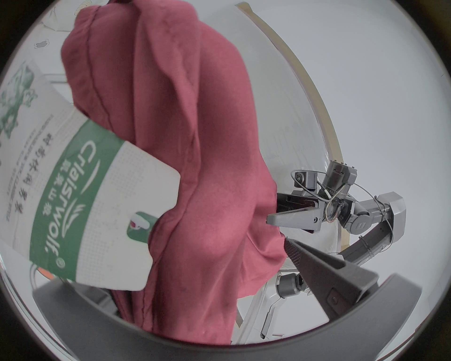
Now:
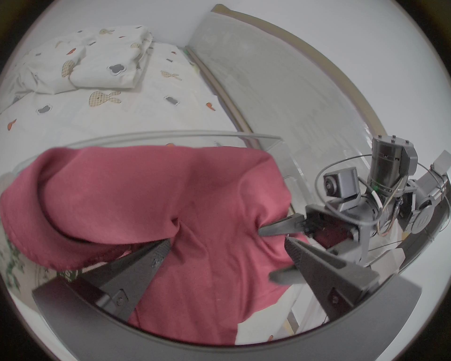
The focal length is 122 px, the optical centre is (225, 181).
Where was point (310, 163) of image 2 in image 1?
[272, 170]
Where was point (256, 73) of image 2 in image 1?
[249, 79]
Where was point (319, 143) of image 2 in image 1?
[284, 155]
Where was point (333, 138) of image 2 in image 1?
[296, 155]
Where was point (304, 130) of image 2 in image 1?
[274, 141]
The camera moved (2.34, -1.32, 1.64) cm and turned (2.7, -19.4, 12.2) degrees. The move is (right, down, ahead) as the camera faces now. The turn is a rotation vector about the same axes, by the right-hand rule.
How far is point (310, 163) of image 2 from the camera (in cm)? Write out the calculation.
Same point in image 1: (272, 170)
Lens distortion: too large to triangulate
Depth ≈ 29.2 cm
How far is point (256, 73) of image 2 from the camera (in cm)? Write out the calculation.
Same point in image 1: (249, 79)
Lens distortion: too large to triangulate
Depth ≈ 32.9 cm
